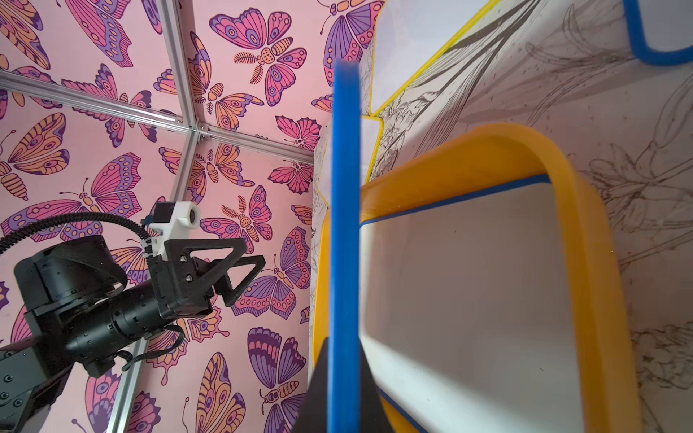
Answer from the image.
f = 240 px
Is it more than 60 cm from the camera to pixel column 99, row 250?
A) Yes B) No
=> B)
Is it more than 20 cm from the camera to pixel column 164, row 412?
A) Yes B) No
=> A)
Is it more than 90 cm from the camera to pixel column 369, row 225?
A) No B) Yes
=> A)
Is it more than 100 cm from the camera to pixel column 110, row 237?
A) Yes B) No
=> B)
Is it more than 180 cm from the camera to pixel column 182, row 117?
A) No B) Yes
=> A)
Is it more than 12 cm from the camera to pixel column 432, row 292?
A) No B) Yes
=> B)
